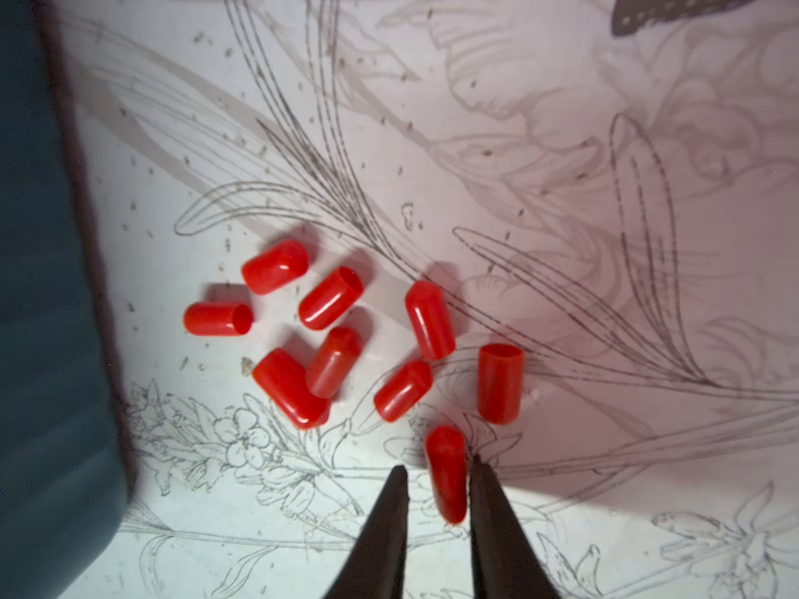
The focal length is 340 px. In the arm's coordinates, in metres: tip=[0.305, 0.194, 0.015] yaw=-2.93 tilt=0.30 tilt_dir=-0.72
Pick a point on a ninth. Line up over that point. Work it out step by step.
Ninth: at (446, 474)
Spot straight below the gripper: (442, 484)
Offset right in the picture ≈ 0.001 m
Offset up in the picture ≈ 0.003 m
Picture right, in the arm's axes = (cos(yaw), sin(yaw)) = (cos(-2.93), sin(-2.93)) = (-0.978, -0.210)
Picture up, in the arm's axes = (-sin(yaw), cos(yaw)) = (0.210, -0.978)
Move = offset right × picture right + offset up × picture up = 0.001 × (-0.978, -0.210) + 0.003 × (0.210, -0.978) = (0.000, -0.003) m
New position = tip + move = (0.305, 0.194) + (0.000, -0.003) = (0.305, 0.191) m
Distance to move = √(0.000² + (-0.003)²) = 0.003 m
Lined up to begin with (within 0.02 m)? 0.003 < 0.02, so yes
